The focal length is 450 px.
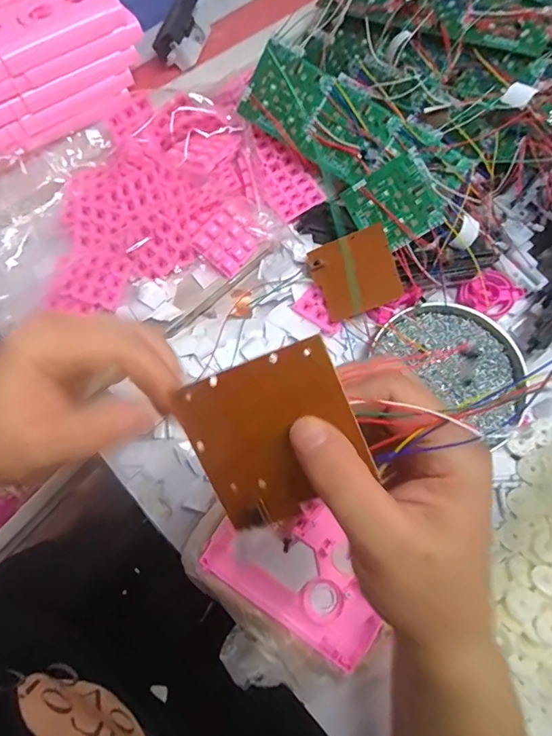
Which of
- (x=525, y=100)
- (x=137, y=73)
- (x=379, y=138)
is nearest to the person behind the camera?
(x=525, y=100)

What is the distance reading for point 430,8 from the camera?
0.400m

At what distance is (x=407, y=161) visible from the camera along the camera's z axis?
0.395m

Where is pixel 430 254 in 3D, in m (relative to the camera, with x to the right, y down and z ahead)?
(0.138, -0.100, 0.399)

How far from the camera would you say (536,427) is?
0.393 meters

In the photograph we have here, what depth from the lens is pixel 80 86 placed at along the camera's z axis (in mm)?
432

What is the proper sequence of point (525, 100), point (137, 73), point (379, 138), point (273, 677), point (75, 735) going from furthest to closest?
1. point (137, 73)
2. point (379, 138)
3. point (525, 100)
4. point (273, 677)
5. point (75, 735)

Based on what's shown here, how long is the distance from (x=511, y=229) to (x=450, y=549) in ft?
1.130

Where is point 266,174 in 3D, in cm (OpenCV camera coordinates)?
(-1.0, -19.4, 45.1)

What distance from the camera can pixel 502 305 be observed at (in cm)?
42.0

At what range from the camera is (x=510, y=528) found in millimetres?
374

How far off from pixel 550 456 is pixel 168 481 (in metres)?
0.329

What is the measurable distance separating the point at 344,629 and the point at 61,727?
18.8 centimetres

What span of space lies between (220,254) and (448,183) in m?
0.216

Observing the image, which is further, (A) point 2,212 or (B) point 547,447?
(A) point 2,212

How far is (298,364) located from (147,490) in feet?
0.864

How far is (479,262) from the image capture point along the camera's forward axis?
0.407 meters

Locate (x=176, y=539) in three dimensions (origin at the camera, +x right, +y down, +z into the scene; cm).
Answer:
(-8.3, 14.4, 37.5)

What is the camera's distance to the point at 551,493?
37.2 cm

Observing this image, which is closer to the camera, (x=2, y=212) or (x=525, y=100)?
(x=525, y=100)

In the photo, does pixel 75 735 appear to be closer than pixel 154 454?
Yes

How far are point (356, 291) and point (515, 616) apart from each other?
0.291 metres

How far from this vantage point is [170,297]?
1.364 feet
